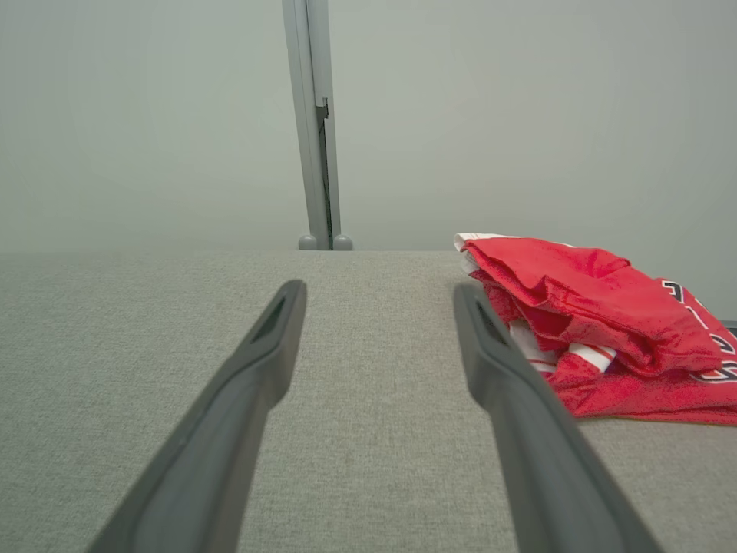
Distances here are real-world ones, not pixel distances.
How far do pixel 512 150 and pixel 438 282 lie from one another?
37.8cm

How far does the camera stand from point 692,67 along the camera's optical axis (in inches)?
21.36

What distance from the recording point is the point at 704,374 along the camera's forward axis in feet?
0.84

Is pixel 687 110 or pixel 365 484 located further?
pixel 687 110

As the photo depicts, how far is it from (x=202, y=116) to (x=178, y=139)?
2.61 inches

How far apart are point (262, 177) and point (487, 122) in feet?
1.36

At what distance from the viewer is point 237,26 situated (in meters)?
0.58

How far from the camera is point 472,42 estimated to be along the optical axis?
0.56m

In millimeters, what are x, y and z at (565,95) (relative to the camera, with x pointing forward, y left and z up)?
(586, -319, 294)

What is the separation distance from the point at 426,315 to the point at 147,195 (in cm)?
66.2

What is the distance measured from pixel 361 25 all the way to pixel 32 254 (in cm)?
56.6

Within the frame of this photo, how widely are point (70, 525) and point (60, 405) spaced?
9.5cm

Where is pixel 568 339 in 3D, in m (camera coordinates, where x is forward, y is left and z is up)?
(0.236, -0.129, -0.040)

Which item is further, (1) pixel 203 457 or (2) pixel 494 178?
(2) pixel 494 178

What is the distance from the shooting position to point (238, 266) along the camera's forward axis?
1.421 ft

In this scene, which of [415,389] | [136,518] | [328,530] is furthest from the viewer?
[415,389]

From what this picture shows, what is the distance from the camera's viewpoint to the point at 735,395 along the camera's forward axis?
0.784 ft

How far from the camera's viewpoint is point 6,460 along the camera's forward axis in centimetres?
23.2

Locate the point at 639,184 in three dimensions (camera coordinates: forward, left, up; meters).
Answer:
(0.648, -0.490, 0.166)

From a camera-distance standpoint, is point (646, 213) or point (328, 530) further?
point (646, 213)

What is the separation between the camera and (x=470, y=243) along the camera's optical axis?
0.33 meters

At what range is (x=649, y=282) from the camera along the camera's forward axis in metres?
0.30

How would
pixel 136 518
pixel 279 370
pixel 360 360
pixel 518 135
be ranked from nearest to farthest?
pixel 136 518, pixel 279 370, pixel 360 360, pixel 518 135
